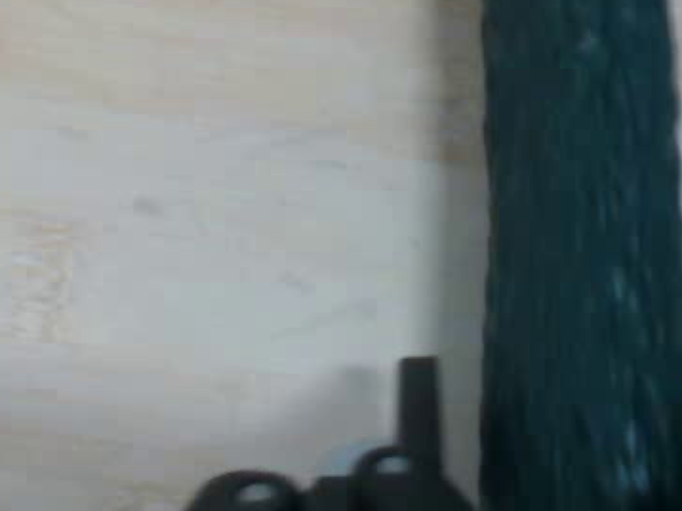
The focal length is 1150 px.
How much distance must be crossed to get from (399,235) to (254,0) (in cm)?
5.7

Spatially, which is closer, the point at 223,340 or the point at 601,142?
the point at 601,142

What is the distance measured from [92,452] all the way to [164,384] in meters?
0.017

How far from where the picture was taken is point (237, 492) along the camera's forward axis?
14.0 centimetres

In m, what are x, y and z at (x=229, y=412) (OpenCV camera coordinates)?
(-0.020, 0.029, 0.211)

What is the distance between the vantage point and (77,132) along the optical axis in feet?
0.746

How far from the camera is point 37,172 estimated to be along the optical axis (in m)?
0.225

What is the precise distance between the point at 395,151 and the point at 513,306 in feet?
0.187

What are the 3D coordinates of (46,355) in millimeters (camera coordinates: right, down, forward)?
(-54, 18, 215)

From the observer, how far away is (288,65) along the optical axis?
23.2 centimetres

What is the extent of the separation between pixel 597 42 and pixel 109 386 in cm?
10.5

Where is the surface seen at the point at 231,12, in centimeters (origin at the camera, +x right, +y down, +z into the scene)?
(-2.2, -4.9, 23.5)

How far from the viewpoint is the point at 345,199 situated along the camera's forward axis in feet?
0.736

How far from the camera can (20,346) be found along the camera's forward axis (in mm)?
215

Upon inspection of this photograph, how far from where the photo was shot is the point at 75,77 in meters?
0.230

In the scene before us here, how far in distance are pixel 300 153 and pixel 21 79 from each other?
5.6 cm

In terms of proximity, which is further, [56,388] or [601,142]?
[56,388]

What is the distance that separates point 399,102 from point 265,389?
63 millimetres

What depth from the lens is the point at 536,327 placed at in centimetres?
17.6

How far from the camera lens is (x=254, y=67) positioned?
232mm

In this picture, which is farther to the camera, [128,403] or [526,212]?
[128,403]
